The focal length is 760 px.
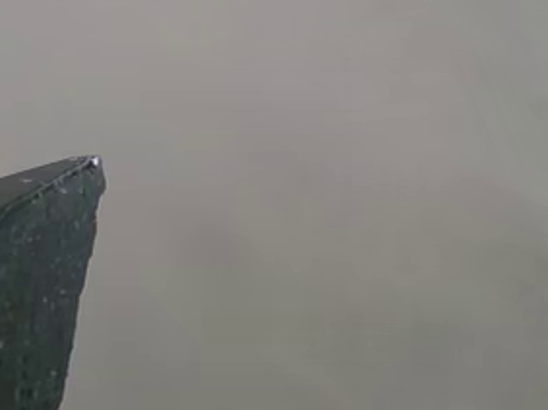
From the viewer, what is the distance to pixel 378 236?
173 mm

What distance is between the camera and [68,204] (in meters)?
0.09

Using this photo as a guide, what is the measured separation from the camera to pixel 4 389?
7.2 cm

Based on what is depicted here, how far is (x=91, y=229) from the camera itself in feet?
0.34

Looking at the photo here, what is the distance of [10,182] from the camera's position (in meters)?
0.09
